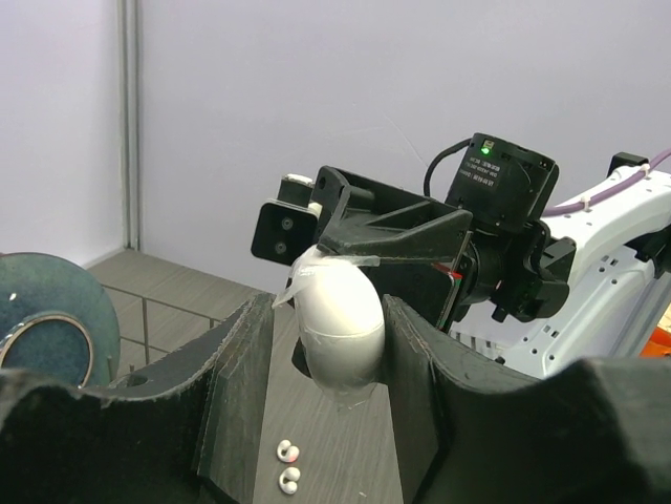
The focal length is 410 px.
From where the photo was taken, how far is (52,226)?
72.8 cm

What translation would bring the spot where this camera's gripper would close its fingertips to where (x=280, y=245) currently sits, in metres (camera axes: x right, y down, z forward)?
(-0.036, -0.024, 0.140)

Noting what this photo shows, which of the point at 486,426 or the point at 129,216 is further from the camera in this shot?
the point at 129,216

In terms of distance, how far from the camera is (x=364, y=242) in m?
0.14

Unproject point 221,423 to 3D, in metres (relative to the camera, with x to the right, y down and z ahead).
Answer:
(-0.022, 0.033, 0.080)

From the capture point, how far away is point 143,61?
78.5 cm

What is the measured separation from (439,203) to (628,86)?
1.981 ft

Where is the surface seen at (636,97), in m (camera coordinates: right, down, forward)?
(0.450, -0.235, 0.609)

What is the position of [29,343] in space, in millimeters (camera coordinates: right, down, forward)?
(-276, 81, 365)

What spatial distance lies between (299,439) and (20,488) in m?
0.53

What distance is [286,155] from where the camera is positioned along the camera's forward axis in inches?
30.67

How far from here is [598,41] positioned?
1.957 feet

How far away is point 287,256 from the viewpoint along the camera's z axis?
29.2cm

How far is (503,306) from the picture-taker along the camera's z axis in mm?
308

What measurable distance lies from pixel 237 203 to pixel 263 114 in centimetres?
18.5

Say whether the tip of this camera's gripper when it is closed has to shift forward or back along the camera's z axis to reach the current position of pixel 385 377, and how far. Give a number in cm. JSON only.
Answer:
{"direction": "back", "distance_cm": 1.9}

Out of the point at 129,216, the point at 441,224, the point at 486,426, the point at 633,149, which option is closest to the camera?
the point at 486,426

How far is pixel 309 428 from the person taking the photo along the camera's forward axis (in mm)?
540

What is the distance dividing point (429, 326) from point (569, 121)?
674 millimetres

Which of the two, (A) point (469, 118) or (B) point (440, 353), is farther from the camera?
(A) point (469, 118)

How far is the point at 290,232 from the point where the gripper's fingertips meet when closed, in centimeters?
14.5

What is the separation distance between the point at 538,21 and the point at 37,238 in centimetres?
88.5

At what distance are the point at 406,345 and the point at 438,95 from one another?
66.1cm

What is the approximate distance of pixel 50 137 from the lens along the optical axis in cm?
67.6

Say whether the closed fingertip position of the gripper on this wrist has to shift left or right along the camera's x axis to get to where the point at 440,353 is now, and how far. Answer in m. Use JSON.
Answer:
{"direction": "right", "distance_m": 0.026}

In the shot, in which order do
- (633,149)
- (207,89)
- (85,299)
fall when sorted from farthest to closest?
(207,89)
(633,149)
(85,299)

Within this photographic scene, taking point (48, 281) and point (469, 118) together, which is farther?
point (469, 118)
